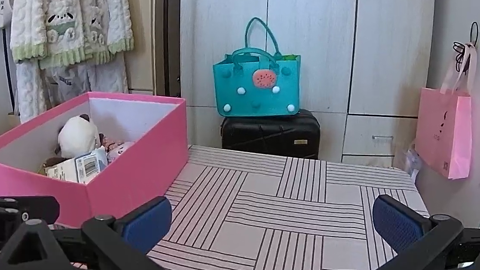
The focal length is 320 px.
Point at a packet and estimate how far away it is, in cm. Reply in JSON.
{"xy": [78, 167], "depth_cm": 37.8}
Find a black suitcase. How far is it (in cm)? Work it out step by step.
Location: (270, 134)
Endpoints: (220, 126), (320, 135)
Apparent size = √((320 - 220)² + (135 - 126)²) = 100 px
Real size ≈ 35.5 cm
Depth = focal length × real size / apparent size = 320 × 35.5 / 100 = 113.6 cm
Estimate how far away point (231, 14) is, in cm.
120.8
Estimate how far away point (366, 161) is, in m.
1.414
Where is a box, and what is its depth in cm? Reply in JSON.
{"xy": [130, 173], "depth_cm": 32.8}
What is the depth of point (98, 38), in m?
1.132
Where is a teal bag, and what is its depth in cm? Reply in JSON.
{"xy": [256, 82], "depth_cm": 109.7}
